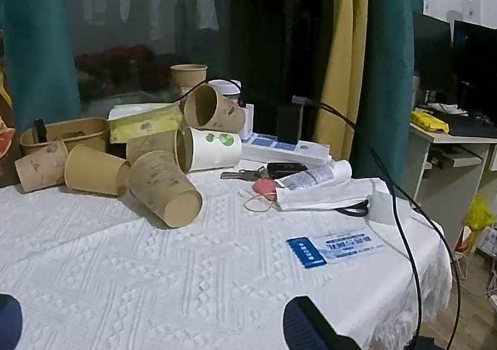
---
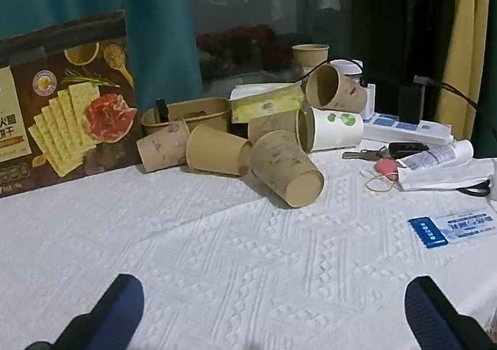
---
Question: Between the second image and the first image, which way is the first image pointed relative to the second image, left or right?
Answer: right

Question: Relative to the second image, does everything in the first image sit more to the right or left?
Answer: left

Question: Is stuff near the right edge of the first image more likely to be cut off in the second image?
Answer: yes

